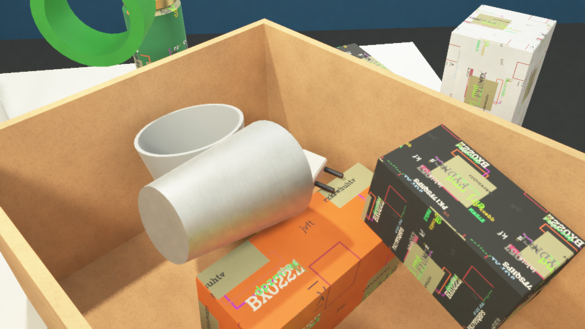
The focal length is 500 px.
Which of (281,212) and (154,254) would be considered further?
(154,254)

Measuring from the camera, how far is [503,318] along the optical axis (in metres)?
0.295

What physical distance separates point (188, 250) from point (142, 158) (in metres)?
0.128

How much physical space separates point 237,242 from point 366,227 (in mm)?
160

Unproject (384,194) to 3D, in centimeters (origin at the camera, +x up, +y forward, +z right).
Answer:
(-2.1, 34.3, 6.4)

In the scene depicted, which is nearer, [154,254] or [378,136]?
[378,136]

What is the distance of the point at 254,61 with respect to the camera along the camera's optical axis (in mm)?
508

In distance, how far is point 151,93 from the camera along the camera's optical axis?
0.435m

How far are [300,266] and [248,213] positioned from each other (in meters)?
0.064

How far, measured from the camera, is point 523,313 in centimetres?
41.8

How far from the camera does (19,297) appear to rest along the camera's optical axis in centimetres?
44.8

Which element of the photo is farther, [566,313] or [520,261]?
[566,313]

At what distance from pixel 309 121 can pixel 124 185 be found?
0.192 metres

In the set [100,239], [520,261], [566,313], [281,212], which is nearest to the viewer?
[520,261]

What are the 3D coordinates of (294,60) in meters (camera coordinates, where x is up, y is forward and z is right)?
(0.101, 0.484, 0.002)

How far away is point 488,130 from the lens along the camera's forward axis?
0.361m

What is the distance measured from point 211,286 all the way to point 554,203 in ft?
0.806

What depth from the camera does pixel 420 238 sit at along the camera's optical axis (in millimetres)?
330

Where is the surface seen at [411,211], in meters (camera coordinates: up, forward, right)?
(-0.031, 0.325, 0.078)

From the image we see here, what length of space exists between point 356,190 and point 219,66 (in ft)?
0.600

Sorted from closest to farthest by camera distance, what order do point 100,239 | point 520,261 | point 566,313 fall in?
point 520,261, point 566,313, point 100,239

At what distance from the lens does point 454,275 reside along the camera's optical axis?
315 mm

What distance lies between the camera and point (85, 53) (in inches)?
18.63
